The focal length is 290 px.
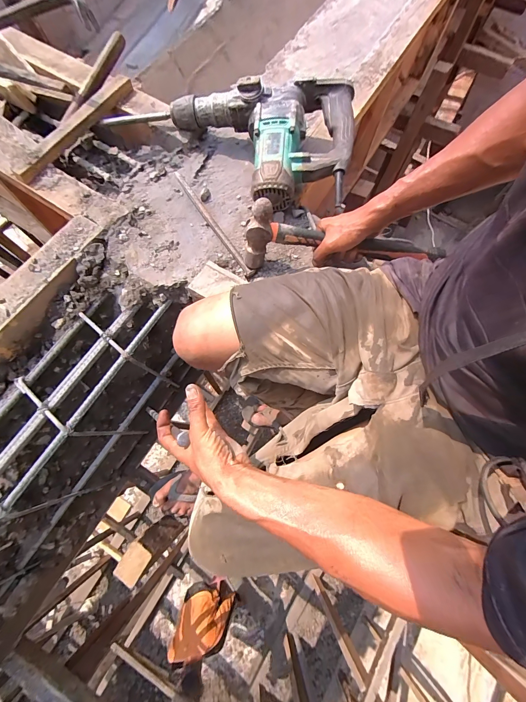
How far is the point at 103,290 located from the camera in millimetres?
561

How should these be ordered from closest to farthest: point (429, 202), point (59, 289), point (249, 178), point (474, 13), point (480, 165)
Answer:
point (480, 165)
point (429, 202)
point (59, 289)
point (249, 178)
point (474, 13)

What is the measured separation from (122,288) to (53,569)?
652mm

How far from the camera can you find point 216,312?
1.419 feet

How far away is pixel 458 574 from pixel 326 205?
1.059 m

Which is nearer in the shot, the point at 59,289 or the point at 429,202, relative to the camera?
the point at 429,202

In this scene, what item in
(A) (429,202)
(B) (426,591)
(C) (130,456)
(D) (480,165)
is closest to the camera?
(B) (426,591)

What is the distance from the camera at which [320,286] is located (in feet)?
1.348

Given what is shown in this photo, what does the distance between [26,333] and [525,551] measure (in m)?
0.714

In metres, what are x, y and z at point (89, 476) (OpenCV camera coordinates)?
(-0.379, 0.272, 0.629)

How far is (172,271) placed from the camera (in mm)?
543

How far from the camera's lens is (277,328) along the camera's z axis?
40.9cm

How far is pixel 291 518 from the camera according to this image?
296 mm

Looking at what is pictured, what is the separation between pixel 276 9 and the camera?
93.1cm

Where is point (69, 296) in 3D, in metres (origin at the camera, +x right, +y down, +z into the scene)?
(-0.359, -0.101, 0.537)

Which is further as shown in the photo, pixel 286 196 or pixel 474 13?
pixel 474 13

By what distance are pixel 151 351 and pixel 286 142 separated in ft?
1.686

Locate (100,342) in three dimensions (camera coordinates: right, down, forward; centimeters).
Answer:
(-29.7, -1.5, 53.1)

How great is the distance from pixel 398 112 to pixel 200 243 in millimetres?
1231

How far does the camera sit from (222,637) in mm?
1995

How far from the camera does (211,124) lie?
1.975 ft

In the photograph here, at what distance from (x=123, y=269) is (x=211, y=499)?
0.433 meters

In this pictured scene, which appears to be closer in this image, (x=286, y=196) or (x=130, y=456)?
(x=286, y=196)
